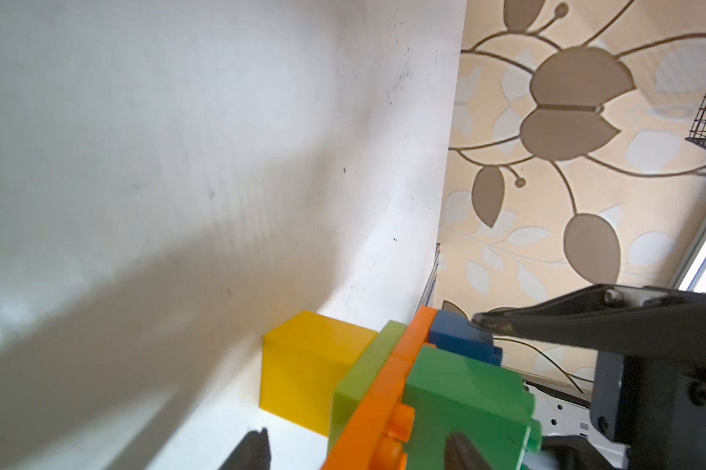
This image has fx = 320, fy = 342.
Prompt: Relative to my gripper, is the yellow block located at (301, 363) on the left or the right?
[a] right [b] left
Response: [b]

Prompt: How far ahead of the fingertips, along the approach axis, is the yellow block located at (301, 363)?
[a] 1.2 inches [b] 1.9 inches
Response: [a]

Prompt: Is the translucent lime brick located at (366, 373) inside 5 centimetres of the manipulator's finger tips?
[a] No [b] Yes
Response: [b]

